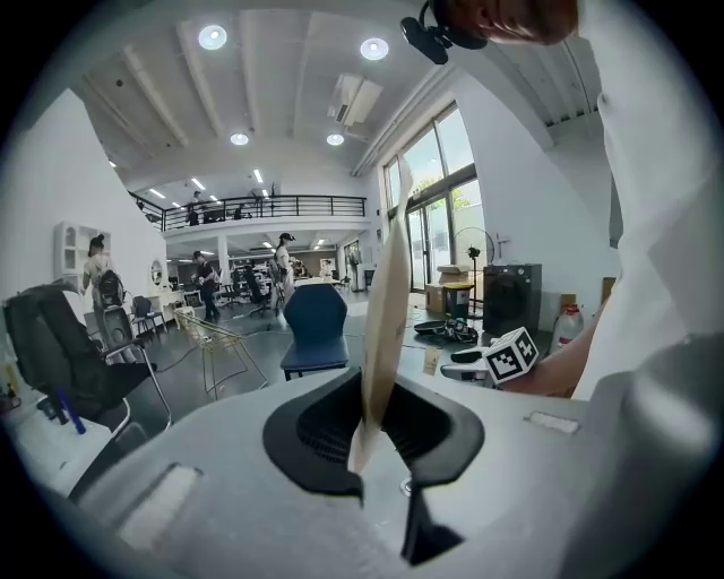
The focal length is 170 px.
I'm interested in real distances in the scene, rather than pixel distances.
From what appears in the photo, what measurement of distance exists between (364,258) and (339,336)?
5.773 metres

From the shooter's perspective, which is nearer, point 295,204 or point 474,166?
point 474,166

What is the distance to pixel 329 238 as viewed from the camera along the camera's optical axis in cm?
722.7

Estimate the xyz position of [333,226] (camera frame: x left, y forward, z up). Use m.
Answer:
(1.098, 5.836, 2.041)

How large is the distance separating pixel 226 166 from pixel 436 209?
7.149 m

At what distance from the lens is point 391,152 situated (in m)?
4.492

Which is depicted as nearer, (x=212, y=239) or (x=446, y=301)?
(x=446, y=301)

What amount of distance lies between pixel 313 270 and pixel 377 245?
3.506 meters

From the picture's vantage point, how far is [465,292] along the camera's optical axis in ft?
7.919

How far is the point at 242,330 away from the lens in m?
2.514

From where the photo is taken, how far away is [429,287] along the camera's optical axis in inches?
122.55

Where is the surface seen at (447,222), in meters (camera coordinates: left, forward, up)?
(-1.842, 3.429, 1.368)

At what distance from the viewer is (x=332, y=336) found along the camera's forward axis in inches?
47.47

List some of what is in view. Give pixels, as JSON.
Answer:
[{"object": "beige stick", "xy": [387, 294]}]

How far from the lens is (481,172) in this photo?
2.239 metres

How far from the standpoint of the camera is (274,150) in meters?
4.747

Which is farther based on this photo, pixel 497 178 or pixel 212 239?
pixel 212 239

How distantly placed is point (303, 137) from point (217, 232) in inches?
168.56
